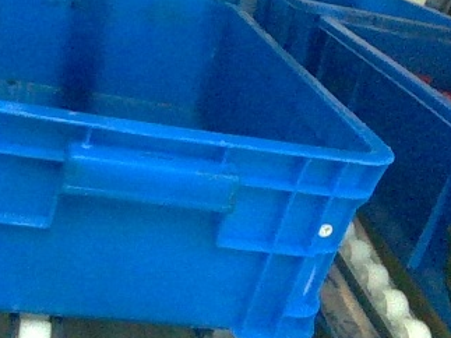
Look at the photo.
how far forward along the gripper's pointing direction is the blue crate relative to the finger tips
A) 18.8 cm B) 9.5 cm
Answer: A
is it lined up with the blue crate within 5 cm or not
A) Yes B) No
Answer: B
